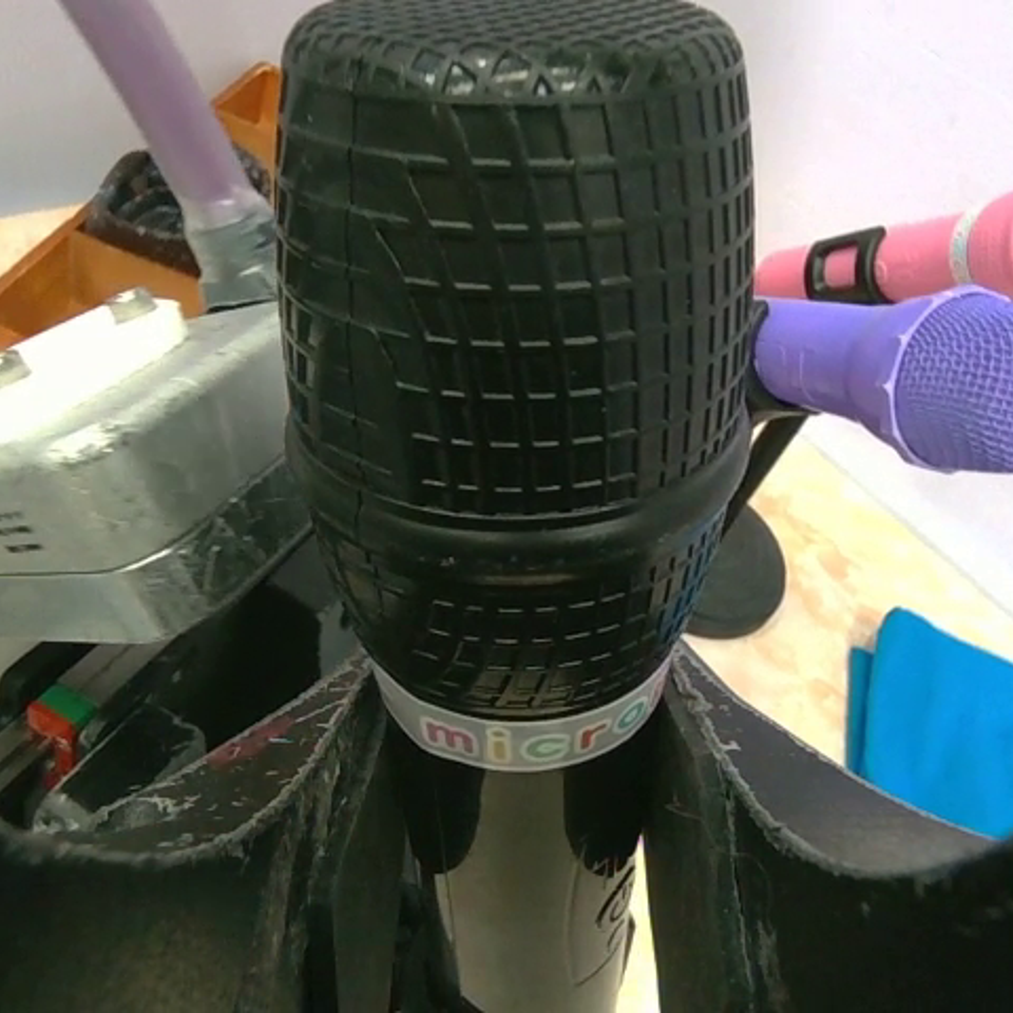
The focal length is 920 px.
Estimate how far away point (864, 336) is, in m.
0.26
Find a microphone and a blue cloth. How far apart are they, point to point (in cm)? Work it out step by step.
Microphone: at (959, 370), depth ≈ 22.7 cm
Blue cloth: at (978, 739), depth ≈ 47.1 cm
Difference across the image ≈ 19.4 cm
Depth difference = 47.1 - 22.7 = 24.4 cm
Straight-line distance = √(difference across the image² + depth difference²) = √(19.4² + 24.4²) = 31.2 cm
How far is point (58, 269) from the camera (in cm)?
46.6
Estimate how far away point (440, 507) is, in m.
0.08
